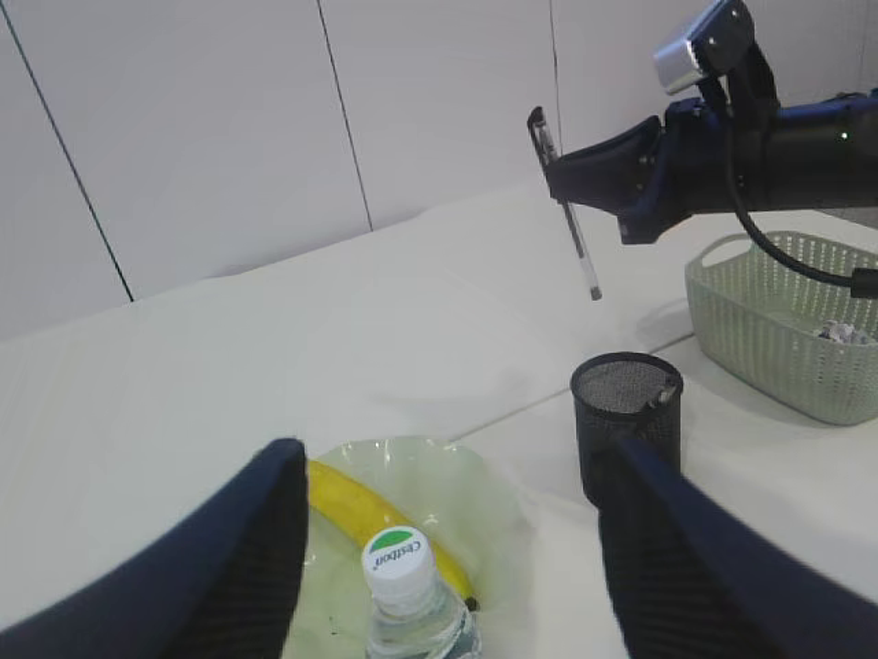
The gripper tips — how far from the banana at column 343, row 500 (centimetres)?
42.8
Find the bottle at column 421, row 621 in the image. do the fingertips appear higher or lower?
higher
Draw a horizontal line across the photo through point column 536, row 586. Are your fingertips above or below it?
above
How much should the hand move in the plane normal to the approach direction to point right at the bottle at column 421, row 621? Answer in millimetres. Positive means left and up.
(12, -177)
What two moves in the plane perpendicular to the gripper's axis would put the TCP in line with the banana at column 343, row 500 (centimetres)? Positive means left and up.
(7.9, -25.6)
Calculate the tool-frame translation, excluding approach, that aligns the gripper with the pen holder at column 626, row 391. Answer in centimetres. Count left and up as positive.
(-13.7, -17.3)
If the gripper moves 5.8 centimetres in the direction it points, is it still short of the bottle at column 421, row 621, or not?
yes
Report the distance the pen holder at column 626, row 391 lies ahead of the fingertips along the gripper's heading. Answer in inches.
14.1
